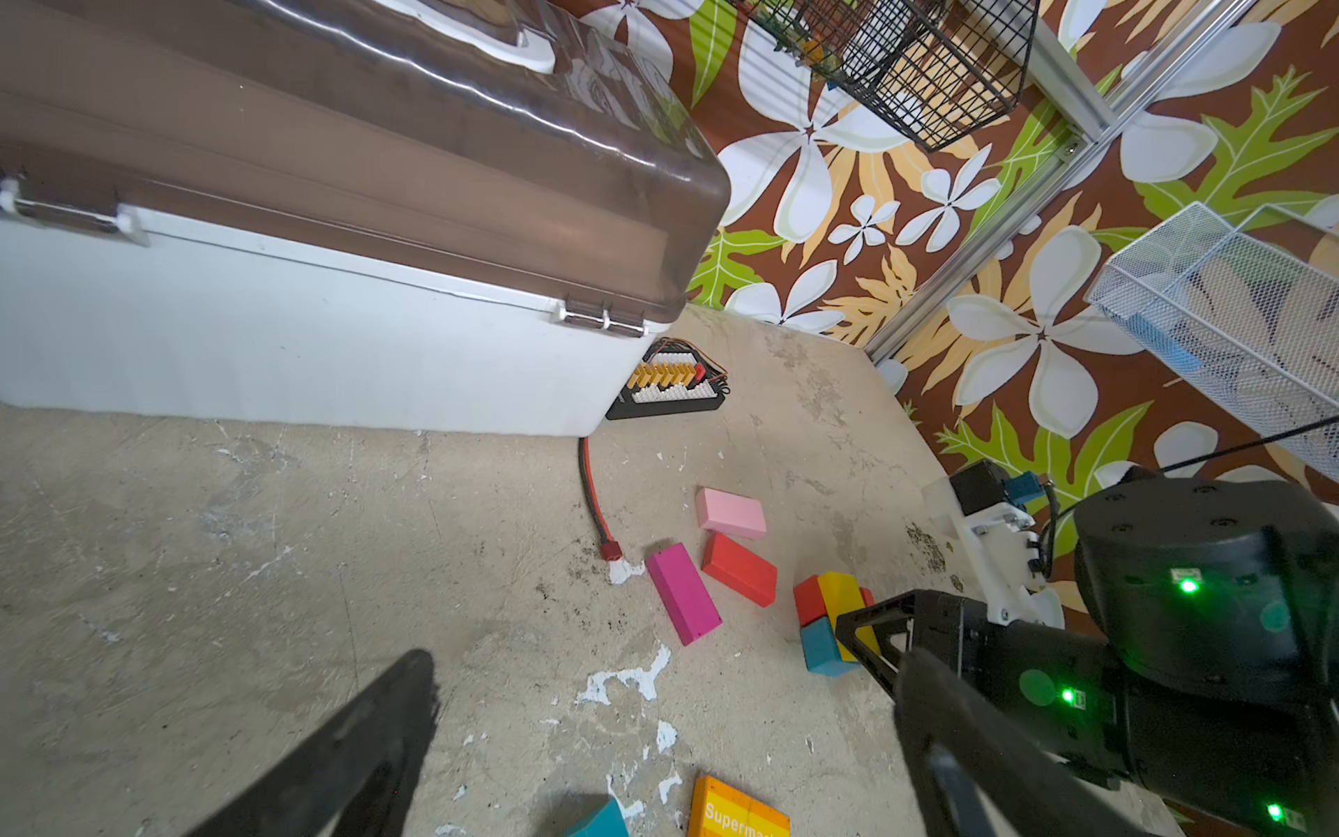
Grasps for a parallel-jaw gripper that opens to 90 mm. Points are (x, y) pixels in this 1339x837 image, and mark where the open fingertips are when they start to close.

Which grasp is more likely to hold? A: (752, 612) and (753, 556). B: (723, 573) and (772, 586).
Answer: A

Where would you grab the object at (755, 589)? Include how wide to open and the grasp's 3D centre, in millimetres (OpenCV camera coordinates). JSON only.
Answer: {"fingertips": [[693, 536], [782, 603]], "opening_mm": 89, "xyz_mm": [57, 118, 378]}

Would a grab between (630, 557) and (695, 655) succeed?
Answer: No

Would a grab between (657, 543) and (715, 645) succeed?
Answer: Yes

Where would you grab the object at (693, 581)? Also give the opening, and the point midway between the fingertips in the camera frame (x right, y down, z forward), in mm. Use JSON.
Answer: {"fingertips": [[645, 545], [708, 651]], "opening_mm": 81, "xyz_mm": [6, 122, 336]}

